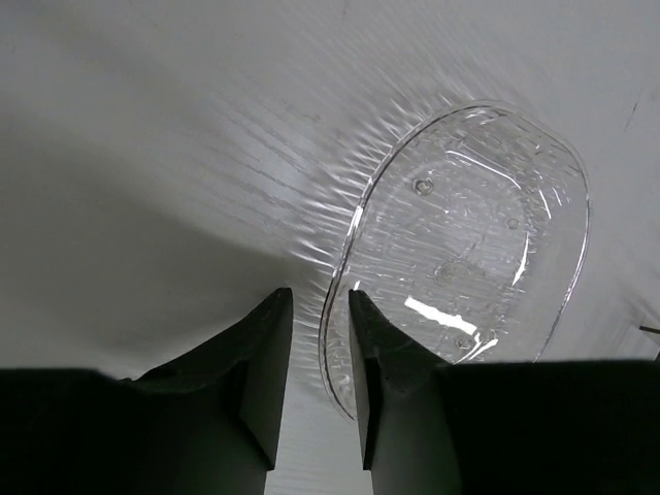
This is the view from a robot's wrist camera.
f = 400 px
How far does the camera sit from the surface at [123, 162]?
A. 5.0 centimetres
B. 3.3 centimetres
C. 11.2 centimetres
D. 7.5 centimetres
C.
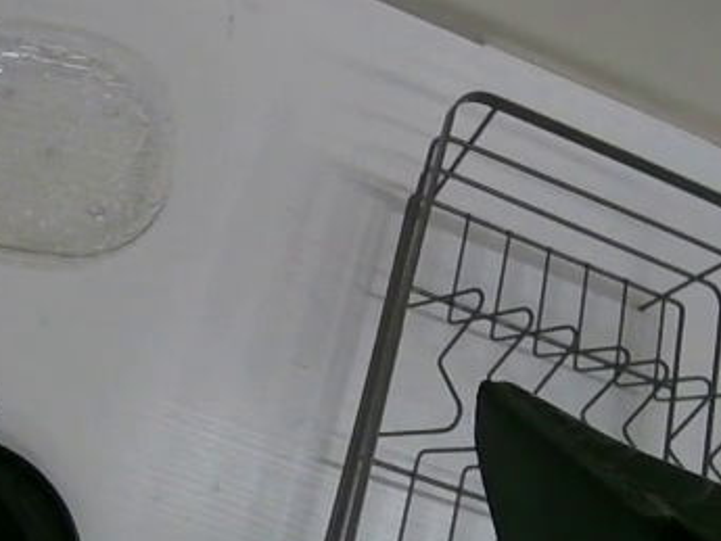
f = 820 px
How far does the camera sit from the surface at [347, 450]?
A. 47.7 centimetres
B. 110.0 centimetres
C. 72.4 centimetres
A.
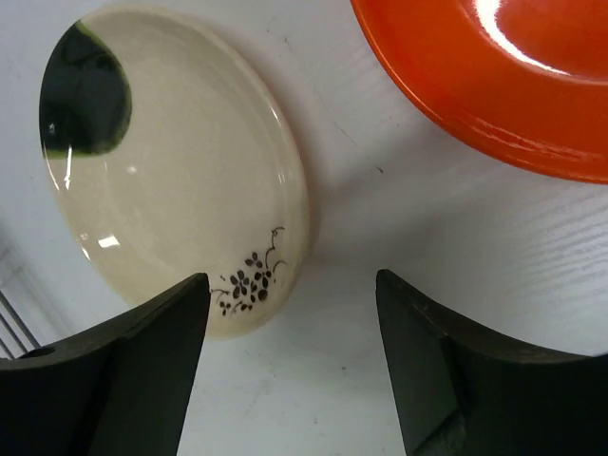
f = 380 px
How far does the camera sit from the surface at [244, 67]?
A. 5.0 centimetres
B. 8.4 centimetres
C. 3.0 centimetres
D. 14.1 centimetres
D.
